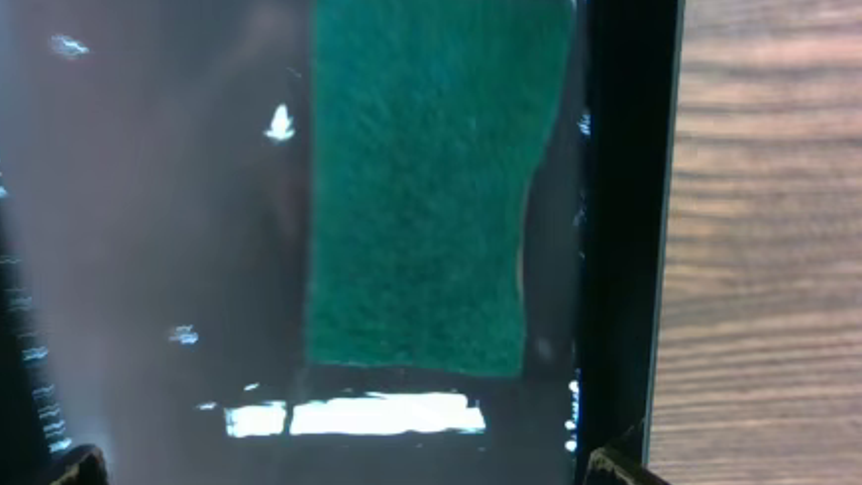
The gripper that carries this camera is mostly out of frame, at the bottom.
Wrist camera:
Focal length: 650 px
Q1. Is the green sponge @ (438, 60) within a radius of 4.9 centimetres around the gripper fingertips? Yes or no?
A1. No.

